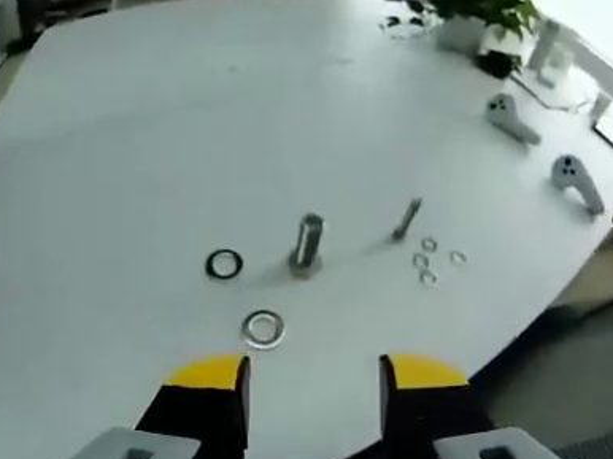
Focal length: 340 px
Query: Tell me how far into the scene the spot at [348, 356] sits, measured from the camera. (in centimeters)
Result: Roughly 27.2 cm from the viewpoint.
Query: Tell me how far into the scene the spot at [518, 340] sits, measured from the camera. (in centimeters)
Result: Roughly 29.6 cm from the viewpoint.
Query: Tell me how far into the scene the spot at [105, 216] sits, measured from the camera. (in centimeters)
Result: Roughly 32.2 cm from the viewpoint.
Query: Tell me how far into the scene the spot at [496, 378] sits, measured from the camera. (in centimeters)
Result: Roughly 26.5 cm from the viewpoint.
Query: Tell me how far into the scene the spot at [413, 194] sits, measured from the camera. (in centimeters)
Result: Roughly 40.5 cm from the viewpoint.
Query: Tell me how far into the scene the spot at [466, 307] sits, measured from the camera. (in centimeters)
Result: Roughly 31.4 cm from the viewpoint.
Query: How far away from the viewer does the spot at [156, 108] sit, in centimeters?
Result: Somewhere near 44.9 cm.
Query: Say how far the spot at [518, 340] is from the spot at [496, 378]. (in centimeters)
Result: Straight line: 5.9 cm.
